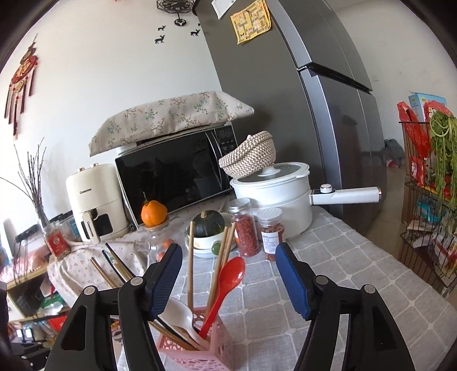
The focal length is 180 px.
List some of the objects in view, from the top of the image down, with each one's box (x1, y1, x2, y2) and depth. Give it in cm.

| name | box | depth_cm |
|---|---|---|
| gray refrigerator | [194, 0, 386, 234] | 45.5 |
| black microwave oven | [115, 125, 237, 227] | 58.0 |
| woven rope basket | [219, 131, 276, 179] | 43.2 |
| white electric pot | [230, 162, 381, 238] | 40.3 |
| white air fryer | [66, 164, 129, 244] | 49.4 |
| orange pumpkin | [141, 200, 167, 227] | 45.5 |
| jar with white lid | [257, 207, 284, 261] | 37.7 |
| dark green pumpkin | [193, 210, 225, 238] | 48.2 |
| wooden chopstick | [221, 222, 235, 269] | 19.5 |
| wooden chopstick | [205, 226, 228, 318] | 18.7 |
| red spoon | [199, 257, 245, 339] | 18.8 |
| wooden chopstick | [90, 257, 117, 288] | 16.5 |
| white spoon | [160, 297, 209, 350] | 16.7 |
| wooden chopstick | [149, 321, 198, 350] | 16.1 |

